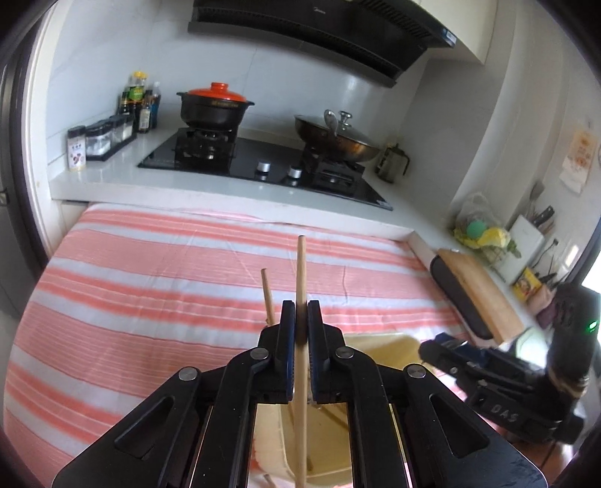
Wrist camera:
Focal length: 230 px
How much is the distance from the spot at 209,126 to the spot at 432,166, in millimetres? 844 millimetres.
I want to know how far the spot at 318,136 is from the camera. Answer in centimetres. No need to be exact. 62 centimetres.
